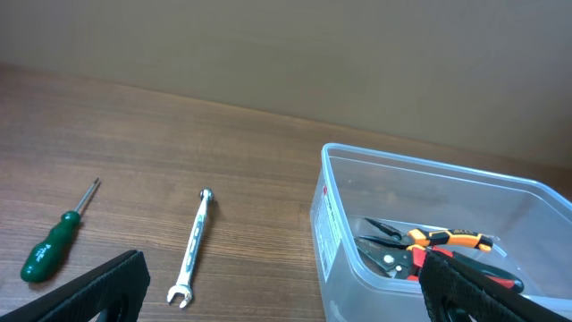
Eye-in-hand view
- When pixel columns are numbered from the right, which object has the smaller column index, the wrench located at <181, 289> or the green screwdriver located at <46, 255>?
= the wrench
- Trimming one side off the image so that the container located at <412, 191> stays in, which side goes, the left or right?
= left
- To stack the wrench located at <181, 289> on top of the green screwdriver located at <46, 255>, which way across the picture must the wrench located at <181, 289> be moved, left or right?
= left
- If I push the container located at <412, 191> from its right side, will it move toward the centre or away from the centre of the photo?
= toward the centre
